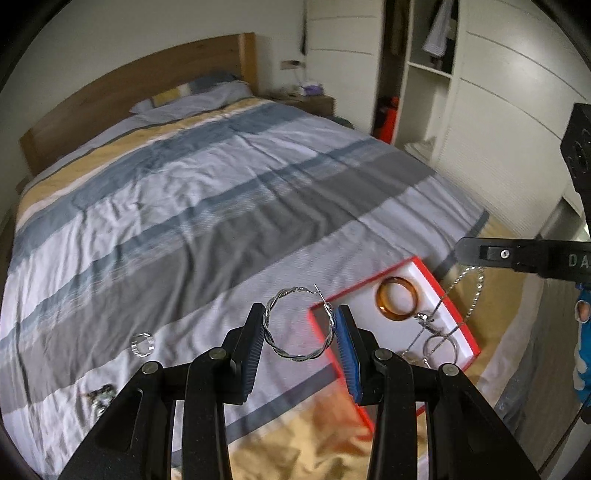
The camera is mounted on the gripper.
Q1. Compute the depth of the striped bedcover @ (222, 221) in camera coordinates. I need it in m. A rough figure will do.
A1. 0.46

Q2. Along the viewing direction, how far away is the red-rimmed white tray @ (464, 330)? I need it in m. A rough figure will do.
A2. 0.26

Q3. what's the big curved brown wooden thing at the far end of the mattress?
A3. the headboard

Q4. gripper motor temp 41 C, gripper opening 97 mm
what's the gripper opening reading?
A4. 97 mm

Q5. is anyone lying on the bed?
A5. no, nobody's on it

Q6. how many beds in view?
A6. just one

